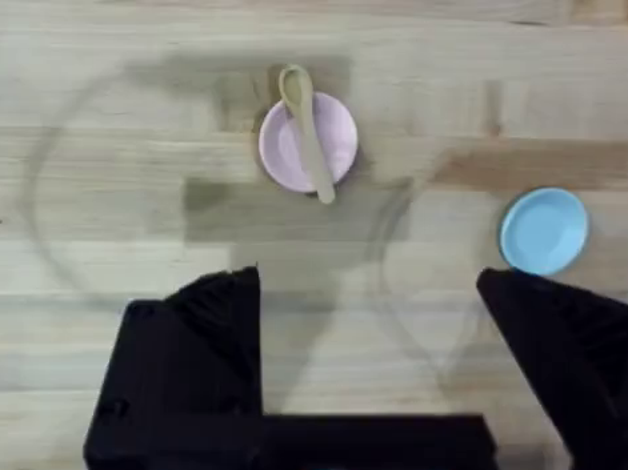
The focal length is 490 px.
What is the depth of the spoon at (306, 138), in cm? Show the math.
Physical span ≈ 10.9 cm
Endpoints: (290, 64), (320, 200)
Span in the image = sqrt((320 - 290)^2 + (200 - 64)^2) = 139 px
Distance = focal length * physical span / span in the image = 490 * 10.9 / 139 = 38.4 cm
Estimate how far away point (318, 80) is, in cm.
38.8
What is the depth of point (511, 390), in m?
0.475
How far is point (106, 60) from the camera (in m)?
0.370
